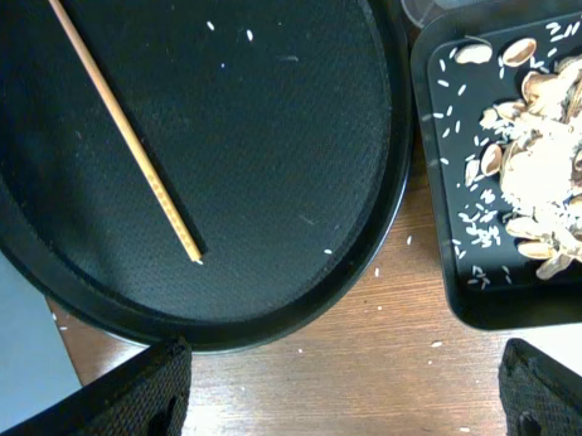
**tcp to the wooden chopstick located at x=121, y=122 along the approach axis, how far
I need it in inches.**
9.1

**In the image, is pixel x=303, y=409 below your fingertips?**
yes

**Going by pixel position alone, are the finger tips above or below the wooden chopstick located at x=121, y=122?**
below

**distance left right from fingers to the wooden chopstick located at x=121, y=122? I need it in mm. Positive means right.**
-167

